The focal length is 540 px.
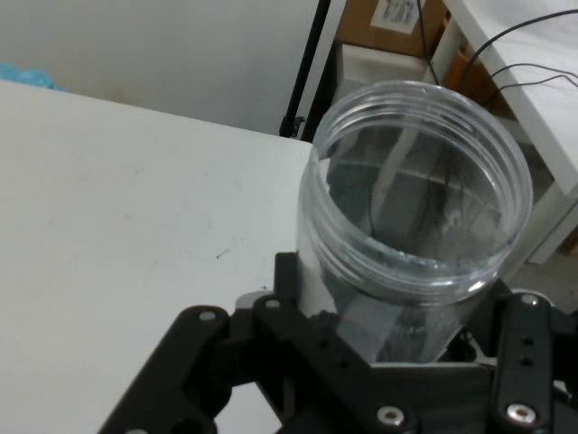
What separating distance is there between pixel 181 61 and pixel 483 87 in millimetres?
666

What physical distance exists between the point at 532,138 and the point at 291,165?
1.109 ft

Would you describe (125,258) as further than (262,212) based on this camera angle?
No

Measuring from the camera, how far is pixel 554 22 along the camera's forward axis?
97.4 centimetres

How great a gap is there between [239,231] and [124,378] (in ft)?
0.79

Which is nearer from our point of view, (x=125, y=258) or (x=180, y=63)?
(x=125, y=258)

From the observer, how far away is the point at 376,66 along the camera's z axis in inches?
50.45

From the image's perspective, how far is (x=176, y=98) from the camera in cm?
125.1

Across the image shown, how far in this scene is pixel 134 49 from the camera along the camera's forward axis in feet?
3.77

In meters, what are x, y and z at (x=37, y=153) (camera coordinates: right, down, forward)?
(-0.330, -0.083, 0.722)

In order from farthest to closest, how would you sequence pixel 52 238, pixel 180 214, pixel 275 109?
pixel 275 109
pixel 180 214
pixel 52 238

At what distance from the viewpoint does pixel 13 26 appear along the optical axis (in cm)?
108.7

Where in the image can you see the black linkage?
(361,381)

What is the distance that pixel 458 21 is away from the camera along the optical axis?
960mm

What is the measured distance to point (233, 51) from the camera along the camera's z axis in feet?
3.84

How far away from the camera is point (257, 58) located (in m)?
1.19

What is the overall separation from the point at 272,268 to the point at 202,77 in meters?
0.67

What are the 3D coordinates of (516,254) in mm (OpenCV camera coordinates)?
(339, 57, 825)
